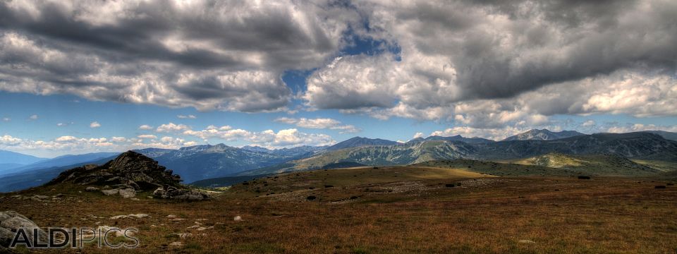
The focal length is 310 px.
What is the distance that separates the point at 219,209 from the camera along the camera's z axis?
42.7m

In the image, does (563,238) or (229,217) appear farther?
(229,217)

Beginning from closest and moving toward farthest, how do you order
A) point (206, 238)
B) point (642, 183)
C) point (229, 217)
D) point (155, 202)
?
point (206, 238)
point (229, 217)
point (155, 202)
point (642, 183)

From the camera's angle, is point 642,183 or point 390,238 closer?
point 390,238

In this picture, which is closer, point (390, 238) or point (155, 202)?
point (390, 238)

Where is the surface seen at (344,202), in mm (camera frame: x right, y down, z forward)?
(1187, 15008, 60969)

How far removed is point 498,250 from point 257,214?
92.8 feet

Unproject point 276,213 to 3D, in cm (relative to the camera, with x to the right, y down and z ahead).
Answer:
(-813, 1126, 4012)

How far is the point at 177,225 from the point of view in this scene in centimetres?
2973

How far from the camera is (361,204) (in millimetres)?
54719

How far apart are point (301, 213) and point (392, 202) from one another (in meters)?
23.7

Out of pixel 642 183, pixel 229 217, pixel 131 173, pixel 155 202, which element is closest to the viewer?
pixel 229 217

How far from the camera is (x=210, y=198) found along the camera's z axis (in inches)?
2315

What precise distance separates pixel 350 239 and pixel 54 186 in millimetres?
55122

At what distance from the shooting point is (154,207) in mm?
40500

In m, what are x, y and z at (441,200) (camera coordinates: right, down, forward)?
(18.58, 13.12, 55.38)

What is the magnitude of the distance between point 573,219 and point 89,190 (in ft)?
221

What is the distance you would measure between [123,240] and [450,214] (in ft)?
106

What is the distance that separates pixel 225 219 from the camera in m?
34.8

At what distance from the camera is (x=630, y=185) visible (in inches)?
2633

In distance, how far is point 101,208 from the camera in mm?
35938

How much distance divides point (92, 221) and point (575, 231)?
42.5m

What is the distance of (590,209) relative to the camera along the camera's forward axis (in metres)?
38.1
